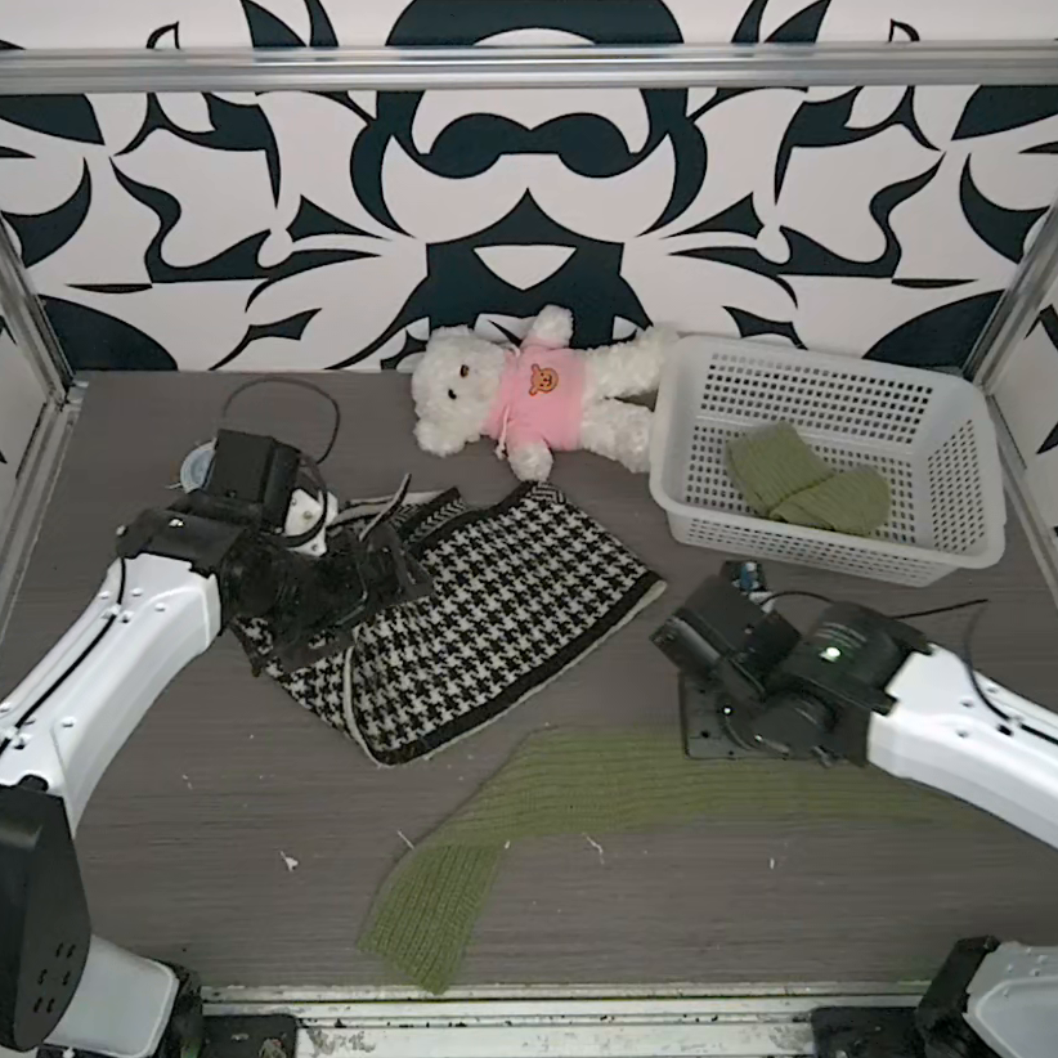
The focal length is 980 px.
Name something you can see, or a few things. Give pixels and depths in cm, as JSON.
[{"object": "white plastic basket", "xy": [713, 397], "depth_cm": 115.8}, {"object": "white teddy bear pink shirt", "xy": [539, 395], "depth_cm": 109.4}]
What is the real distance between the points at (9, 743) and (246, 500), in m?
0.25
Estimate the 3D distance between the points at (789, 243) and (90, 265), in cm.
81.3
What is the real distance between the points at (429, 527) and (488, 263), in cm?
32.7
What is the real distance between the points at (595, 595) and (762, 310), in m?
0.45
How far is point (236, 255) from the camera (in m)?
1.13
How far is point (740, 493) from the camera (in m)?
1.09
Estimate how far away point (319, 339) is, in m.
1.22
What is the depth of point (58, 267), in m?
1.14
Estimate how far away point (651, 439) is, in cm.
103.8
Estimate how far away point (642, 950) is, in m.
0.81
